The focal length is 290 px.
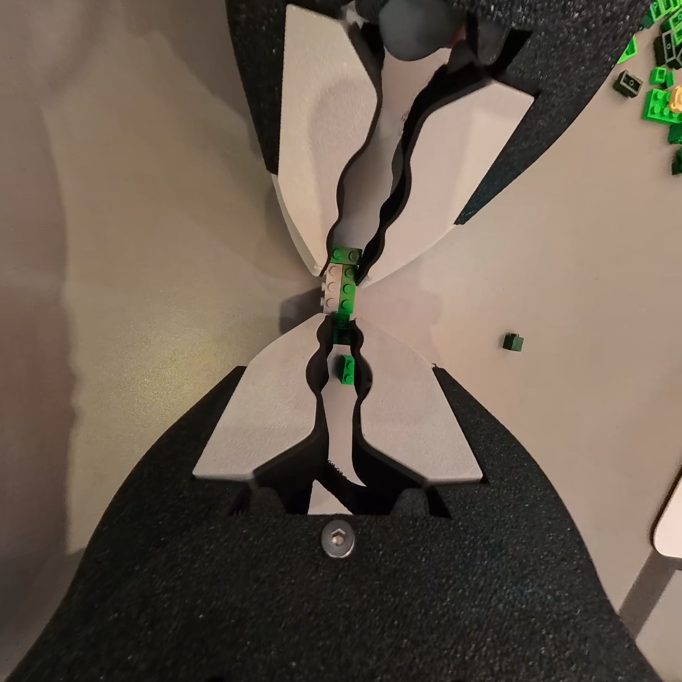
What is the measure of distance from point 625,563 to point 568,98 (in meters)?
0.397

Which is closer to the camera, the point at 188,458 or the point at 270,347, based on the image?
the point at 188,458

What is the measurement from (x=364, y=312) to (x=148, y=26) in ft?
0.552

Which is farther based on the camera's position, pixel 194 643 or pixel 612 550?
pixel 612 550

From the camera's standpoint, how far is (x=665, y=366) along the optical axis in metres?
0.234

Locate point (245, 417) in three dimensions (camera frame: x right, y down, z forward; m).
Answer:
(-0.026, 0.020, 0.076)

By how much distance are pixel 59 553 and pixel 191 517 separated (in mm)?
195

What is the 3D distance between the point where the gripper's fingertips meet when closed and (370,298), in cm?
4.0

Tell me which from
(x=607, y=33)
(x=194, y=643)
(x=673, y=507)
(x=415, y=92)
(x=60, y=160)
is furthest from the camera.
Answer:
(x=673, y=507)

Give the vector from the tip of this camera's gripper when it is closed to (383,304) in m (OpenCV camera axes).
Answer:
(0.026, -0.013, 0.034)

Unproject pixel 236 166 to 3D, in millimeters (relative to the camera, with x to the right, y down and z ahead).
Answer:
(-54, -90, 147)

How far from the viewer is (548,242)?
0.630 feet

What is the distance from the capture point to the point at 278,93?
80 mm

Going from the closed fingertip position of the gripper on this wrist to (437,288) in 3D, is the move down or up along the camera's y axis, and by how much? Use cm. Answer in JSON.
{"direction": "up", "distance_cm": 2.3}

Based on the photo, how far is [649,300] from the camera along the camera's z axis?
0.715 feet

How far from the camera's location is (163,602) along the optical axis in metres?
0.042

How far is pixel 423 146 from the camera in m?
0.088

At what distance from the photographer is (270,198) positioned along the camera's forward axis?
15.4 cm

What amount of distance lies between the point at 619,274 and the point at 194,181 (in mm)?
286

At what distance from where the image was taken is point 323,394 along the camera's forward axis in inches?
7.10

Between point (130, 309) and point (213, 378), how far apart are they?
0.180 ft

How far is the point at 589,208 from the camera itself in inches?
7.60

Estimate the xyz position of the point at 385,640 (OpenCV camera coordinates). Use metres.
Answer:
(0.006, 0.041, 0.039)

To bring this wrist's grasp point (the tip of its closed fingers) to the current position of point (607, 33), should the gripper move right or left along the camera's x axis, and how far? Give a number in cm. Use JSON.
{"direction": "right", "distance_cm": 6.1}

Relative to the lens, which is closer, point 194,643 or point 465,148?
point 194,643

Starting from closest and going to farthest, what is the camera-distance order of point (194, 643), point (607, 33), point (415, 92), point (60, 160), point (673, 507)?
point (194, 643) → point (607, 33) → point (60, 160) → point (415, 92) → point (673, 507)

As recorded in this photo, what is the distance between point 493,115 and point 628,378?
0.841 ft
